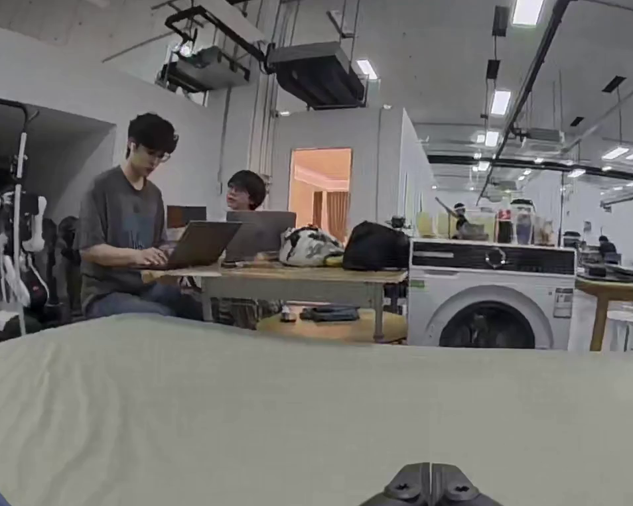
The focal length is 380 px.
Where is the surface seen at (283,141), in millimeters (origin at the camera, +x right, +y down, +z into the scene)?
(-652, -1984, 6711)

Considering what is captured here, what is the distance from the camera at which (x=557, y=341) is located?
108.1 cm

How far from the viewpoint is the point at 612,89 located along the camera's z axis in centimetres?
629.8

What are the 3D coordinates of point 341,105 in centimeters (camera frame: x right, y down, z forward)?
(32.0, -257.6, 635.5)

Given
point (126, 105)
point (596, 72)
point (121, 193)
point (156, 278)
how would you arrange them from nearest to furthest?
1. point (156, 278)
2. point (121, 193)
3. point (126, 105)
4. point (596, 72)

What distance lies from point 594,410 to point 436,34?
323.37 inches

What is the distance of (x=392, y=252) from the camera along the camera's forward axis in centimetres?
126.9

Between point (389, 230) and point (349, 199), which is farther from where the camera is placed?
point (349, 199)

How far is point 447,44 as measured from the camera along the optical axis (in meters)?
7.14

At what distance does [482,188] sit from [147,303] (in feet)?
24.85

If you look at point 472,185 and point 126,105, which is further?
point 472,185

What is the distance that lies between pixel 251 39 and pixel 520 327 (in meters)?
4.89

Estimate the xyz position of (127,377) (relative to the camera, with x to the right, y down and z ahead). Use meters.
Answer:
(-0.405, 0.234, 0.708)

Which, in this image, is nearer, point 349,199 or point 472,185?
point 349,199

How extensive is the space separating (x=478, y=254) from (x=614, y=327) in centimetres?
135.2

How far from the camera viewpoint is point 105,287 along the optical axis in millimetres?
1522

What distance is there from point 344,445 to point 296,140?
259.95 inches

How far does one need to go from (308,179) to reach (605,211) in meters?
6.11

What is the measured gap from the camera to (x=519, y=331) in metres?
1.16

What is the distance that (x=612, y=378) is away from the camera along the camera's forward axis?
1.975 feet

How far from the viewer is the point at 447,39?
275.19 inches

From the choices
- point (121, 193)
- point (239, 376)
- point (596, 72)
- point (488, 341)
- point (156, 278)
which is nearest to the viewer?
point (239, 376)

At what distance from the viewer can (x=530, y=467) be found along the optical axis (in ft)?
1.16
